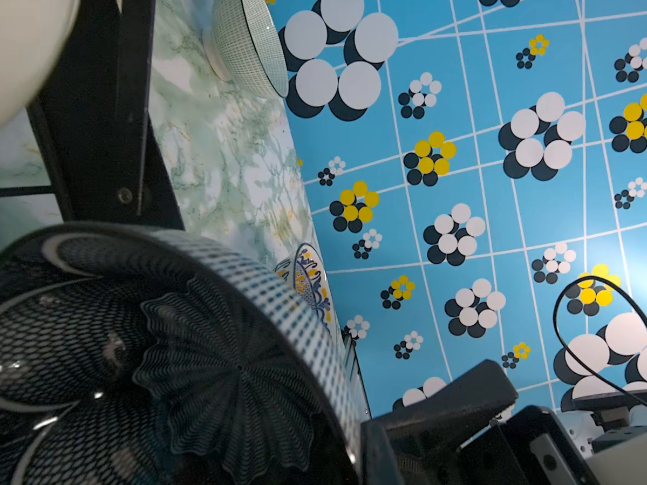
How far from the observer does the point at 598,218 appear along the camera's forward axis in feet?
1.964

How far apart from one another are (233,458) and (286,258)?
358mm

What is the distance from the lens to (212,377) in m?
0.127

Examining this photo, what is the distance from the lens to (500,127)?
0.611 m

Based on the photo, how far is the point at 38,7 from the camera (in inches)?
2.65

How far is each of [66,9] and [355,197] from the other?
0.611 m

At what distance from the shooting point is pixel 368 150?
26.08 inches

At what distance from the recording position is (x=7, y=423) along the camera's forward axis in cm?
11.3

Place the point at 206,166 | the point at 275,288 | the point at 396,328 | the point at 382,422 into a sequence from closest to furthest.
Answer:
the point at 275,288 < the point at 382,422 < the point at 206,166 < the point at 396,328

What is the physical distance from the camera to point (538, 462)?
0.160m

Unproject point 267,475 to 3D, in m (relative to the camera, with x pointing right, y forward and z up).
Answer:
(-0.018, 0.120, -0.071)

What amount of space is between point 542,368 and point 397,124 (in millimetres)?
501

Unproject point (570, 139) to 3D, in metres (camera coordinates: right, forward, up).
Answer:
(0.421, 0.590, 0.164)

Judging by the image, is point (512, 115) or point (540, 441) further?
point (512, 115)

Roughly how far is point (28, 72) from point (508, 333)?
73.4 centimetres

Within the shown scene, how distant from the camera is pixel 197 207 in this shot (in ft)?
0.995

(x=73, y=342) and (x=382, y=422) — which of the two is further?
(x=382, y=422)

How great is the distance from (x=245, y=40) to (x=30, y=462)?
1.058 ft

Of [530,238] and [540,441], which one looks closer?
[540,441]

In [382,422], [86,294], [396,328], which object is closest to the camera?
[86,294]

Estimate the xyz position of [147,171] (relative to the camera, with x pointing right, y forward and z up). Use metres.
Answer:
(-0.071, 0.152, 0.027)

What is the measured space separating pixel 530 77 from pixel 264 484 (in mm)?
685

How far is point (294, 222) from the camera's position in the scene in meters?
0.542
